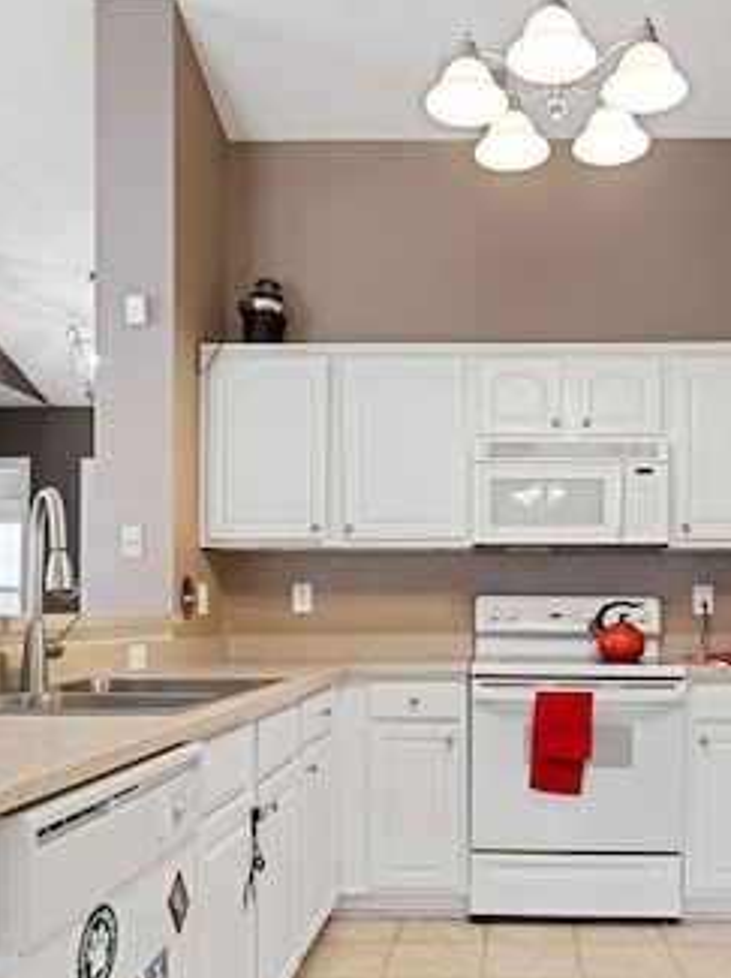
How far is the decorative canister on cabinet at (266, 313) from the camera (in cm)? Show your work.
Edges: (263, 276), (263, 343)
Real span ≈ 25.8 cm
Span in pixels = 343 − 276 = 67 px
Focal length ≈ 1020 px
Distance from the camera = focal length × real span / span in pixels = 1020 × 25.8 / 67 = 392.8 cm
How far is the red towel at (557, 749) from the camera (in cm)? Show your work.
Edges: (563, 689), (561, 796)
Real span ≈ 35.7 cm
Span in pixels = √((563 − 561)² + (796 − 689)²) = 107 px
Distance from the camera = focal length × real span / span in pixels = 1020 × 35.7 / 107 = 340.3 cm
